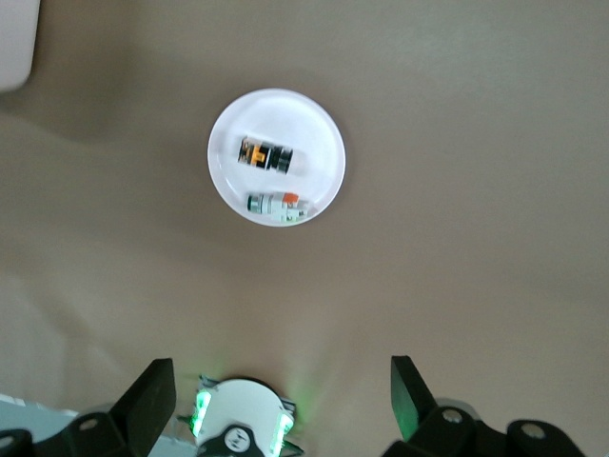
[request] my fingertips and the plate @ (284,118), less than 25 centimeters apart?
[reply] no
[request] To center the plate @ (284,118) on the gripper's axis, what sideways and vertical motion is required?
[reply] left 1.5 centimeters, up 16.6 centimeters
